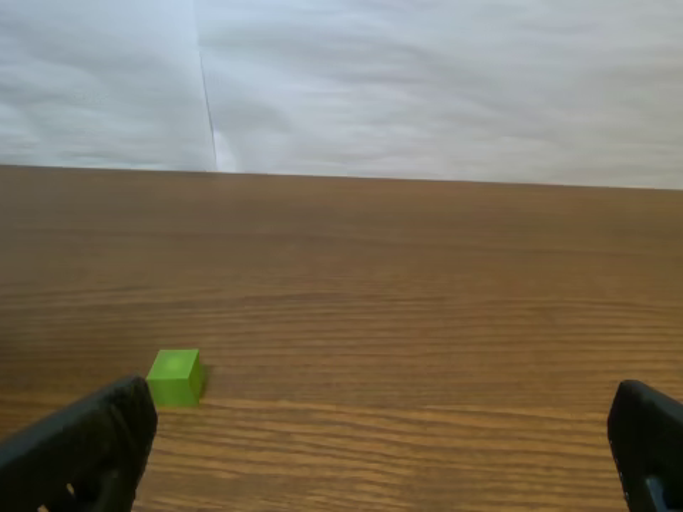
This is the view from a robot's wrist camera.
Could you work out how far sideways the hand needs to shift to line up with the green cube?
0.134 m to the left
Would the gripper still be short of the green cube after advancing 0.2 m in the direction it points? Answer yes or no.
no
